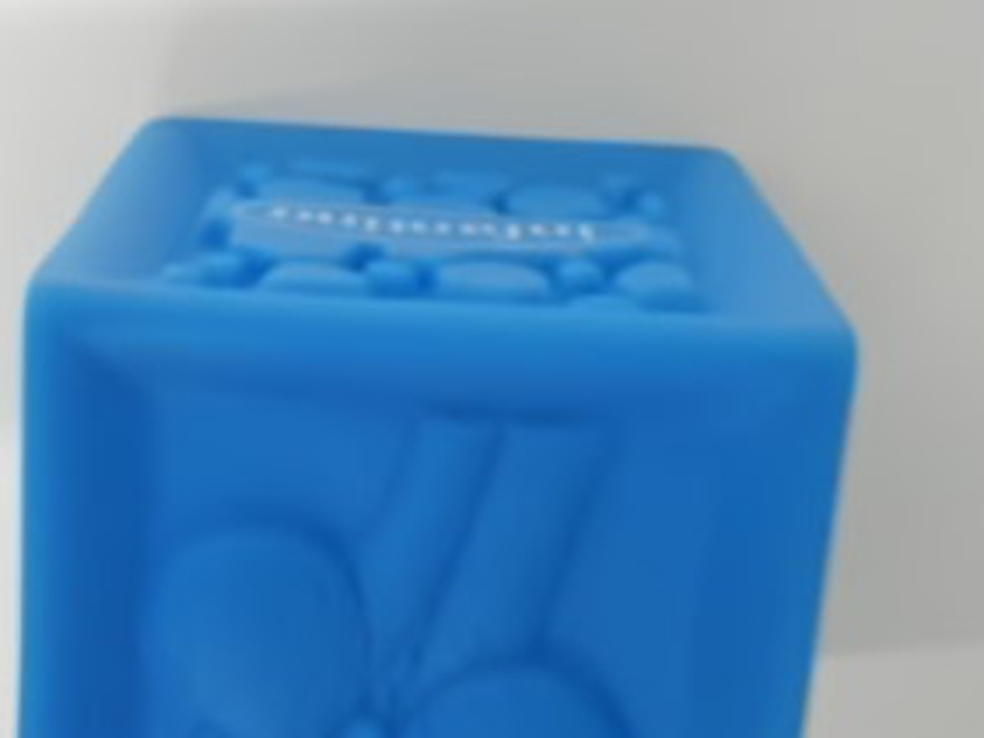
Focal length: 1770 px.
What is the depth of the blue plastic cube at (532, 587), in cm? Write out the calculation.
Real size ~ 5.3 cm
Endpoints: (25, 558), (818, 604)
Size in pixels = sqrt((818 - 25)**2 + (604 - 558)**2) = 794 px
Depth = focal length * real size / size in pixels = 1770 * 5.3 / 794 = 11.8 cm
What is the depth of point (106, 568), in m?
0.118
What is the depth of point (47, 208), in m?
0.162
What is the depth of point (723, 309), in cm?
12.0
